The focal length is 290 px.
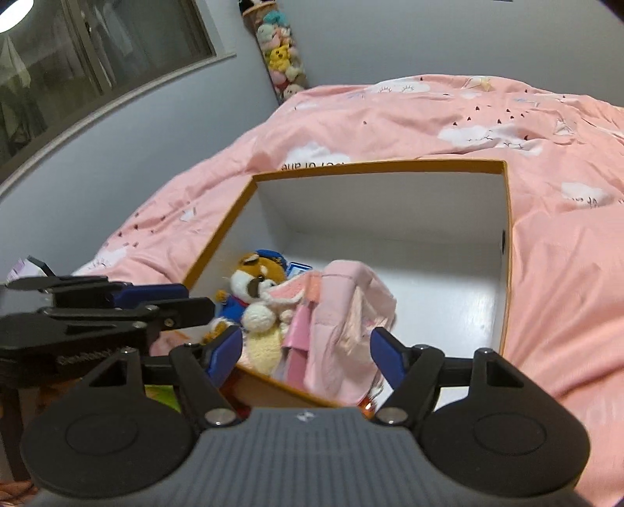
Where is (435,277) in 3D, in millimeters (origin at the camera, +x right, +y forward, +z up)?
(137, 290, -17)

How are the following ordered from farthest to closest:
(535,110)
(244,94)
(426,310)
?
(244,94) → (535,110) → (426,310)

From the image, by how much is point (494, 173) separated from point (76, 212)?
4.932 ft

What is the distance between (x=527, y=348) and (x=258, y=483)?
0.236 m

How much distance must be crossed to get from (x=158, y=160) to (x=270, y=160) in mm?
1118

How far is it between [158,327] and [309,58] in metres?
2.288

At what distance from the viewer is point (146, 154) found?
4.275 feet

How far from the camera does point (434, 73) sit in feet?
4.952

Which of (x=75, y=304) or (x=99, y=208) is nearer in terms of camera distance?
(x=75, y=304)

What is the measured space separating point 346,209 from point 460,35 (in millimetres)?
1874

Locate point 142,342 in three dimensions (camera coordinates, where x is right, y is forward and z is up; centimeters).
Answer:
(-8.1, 12.5, -4.0)

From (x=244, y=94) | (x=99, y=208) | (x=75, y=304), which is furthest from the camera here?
(x=244, y=94)

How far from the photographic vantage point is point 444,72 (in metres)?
1.468

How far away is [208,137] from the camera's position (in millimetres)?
1629

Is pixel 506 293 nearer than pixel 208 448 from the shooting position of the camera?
No

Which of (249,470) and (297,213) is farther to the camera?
(297,213)

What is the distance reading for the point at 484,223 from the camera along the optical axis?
255 millimetres

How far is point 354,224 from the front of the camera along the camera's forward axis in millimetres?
359

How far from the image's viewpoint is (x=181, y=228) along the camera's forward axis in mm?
508

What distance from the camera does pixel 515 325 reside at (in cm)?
20.7

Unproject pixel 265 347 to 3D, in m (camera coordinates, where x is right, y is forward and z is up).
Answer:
(-0.039, 0.263, -0.080)

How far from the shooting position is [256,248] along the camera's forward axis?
1.253 ft

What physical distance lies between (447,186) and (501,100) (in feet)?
2.073
